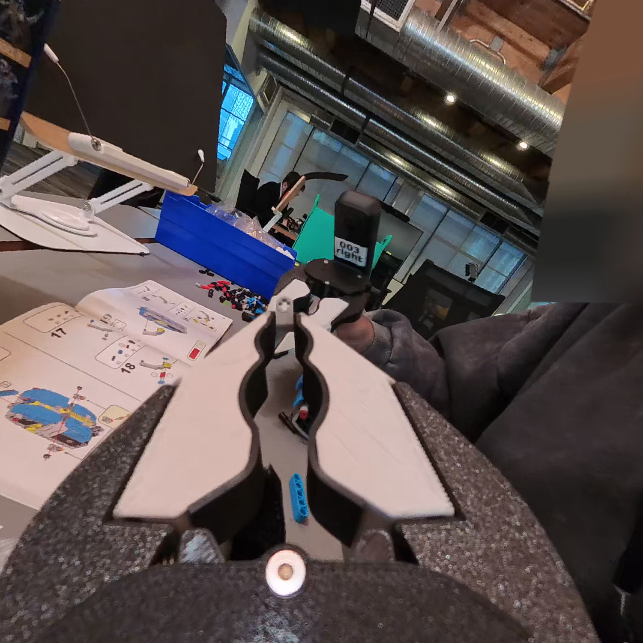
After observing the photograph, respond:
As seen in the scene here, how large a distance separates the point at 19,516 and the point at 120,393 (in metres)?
0.101

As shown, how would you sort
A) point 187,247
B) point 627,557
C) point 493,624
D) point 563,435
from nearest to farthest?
point 493,624
point 627,557
point 563,435
point 187,247

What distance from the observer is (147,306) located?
1.229 feet

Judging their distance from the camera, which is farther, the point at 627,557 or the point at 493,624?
the point at 627,557

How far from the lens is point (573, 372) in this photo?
0.357 meters

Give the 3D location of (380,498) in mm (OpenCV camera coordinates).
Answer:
(11, 34, 65)

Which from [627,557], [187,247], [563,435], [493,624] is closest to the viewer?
[493,624]

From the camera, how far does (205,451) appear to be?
71 mm

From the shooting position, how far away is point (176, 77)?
0.516m

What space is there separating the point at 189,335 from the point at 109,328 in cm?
9.2

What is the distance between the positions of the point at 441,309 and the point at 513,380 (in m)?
1.330

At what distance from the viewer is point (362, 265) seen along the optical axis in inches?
15.81

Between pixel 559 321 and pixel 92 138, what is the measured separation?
0.552 metres

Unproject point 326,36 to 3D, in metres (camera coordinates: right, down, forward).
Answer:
(0.014, -3.904, 5.148)

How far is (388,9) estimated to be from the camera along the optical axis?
10.479ft

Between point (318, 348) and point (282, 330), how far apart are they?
4.5 cm

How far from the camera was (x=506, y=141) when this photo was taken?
17.105 ft

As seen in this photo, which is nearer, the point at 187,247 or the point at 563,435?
the point at 563,435

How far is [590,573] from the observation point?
0.261m

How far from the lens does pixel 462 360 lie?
1.579ft

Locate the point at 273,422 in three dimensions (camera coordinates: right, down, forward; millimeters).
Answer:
(-49, 100, 324)

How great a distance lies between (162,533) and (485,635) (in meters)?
0.050
